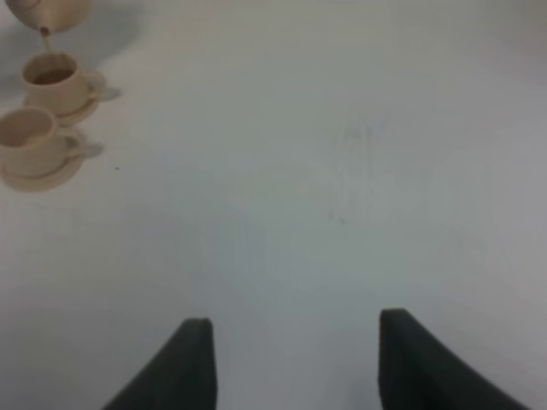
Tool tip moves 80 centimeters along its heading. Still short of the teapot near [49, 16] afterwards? Nope
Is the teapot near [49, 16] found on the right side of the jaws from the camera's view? Nope
